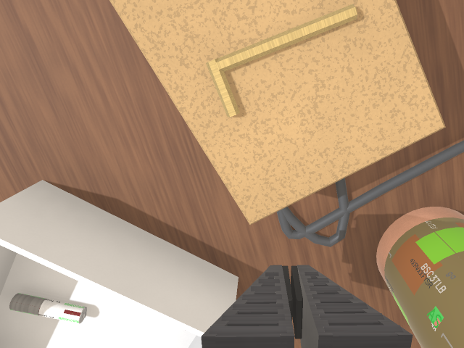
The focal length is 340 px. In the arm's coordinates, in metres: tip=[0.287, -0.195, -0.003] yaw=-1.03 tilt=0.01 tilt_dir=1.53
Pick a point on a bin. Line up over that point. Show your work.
Bin: pixel (87, 259)
Where the gripper would land: (279, 204)
Offset right in the image ≈ -0.096 m
Offset up in the image ≈ -0.011 m
Image right, in the arm's axes = (cos(yaw), sin(yaw)) = (cos(-1.03), sin(-1.03)) = (0.515, -0.857)
Image up, in the arm's axes = (-sin(yaw), cos(yaw)) = (0.857, 0.515)
Move = offset right × image right + offset up × image up = -0.096 × (0.515, -0.857) + (-0.011) × (0.857, 0.515) = (-0.059, 0.077) m
Target = tip + move = (0.287, -0.195) + (-0.059, 0.077) = (0.228, -0.118) m
Length of the move = √((-0.059)² + 0.077²) = 0.097 m
Lined up before moving (within 0.02 m)? 0.097 ≥ 0.02, so no
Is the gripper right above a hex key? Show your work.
Hex key: pixel (271, 47)
Where the gripper would land: (279, 204)
Offset right in the image ≈ -0.006 m
Offset up in the image ≈ 0.083 m
Image right, in the arm's axes = (cos(yaw), sin(yaw)) = (cos(-1.03), sin(-1.03)) = (0.515, -0.857)
Image up, in the arm's axes = (-sin(yaw), cos(yaw)) = (0.857, 0.515)
Move = offset right × image right + offset up × image up = -0.006 × (0.515, -0.857) + 0.083 × (0.857, 0.515) = (0.068, 0.048) m
Target = tip + move = (0.287, -0.195) + (0.068, 0.048) = (0.355, -0.147) m
Length of the move = √(0.068² + 0.048²) = 0.083 m
Lined up (within 0.02 m)? 0.083 ≥ 0.02, so no
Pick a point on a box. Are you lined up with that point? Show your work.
Box: pixel (288, 91)
Where the gripper would land: (279, 204)
Offset right in the image ≈ 0.000 m
Offset up in the image ≈ 0.068 m
Image right, in the arm's axes = (cos(yaw), sin(yaw)) = (cos(-1.03), sin(-1.03)) = (0.515, -0.857)
Image up, in the arm's axes = (-sin(yaw), cos(yaw)) = (0.857, 0.515)
Move = offset right × image right + offset up × image up = 0.000 × (0.515, -0.857) + 0.068 × (0.857, 0.515) = (0.058, 0.035) m
Target = tip + move = (0.287, -0.195) + (0.058, 0.035) = (0.345, -0.160) m
Length of the move = √(0.058² + 0.035²) = 0.068 m
Lined up (within 0.02 m)? 0.068 ≥ 0.02, so no
